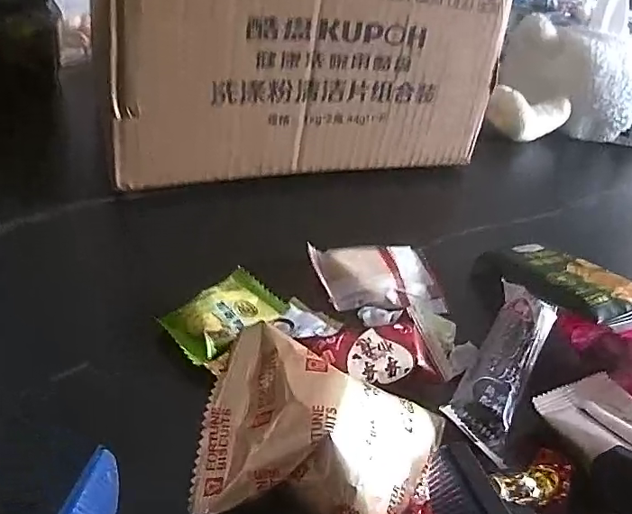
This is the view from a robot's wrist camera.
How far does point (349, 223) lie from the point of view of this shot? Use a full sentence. From where the picture was taken, point (349, 223) is about 0.297 m away.
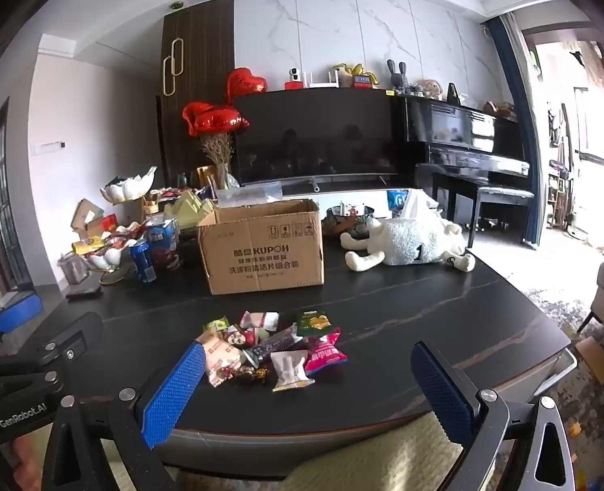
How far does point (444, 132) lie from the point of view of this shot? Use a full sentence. From where the picture was taken, point (444, 132) is about 1.609 m away.
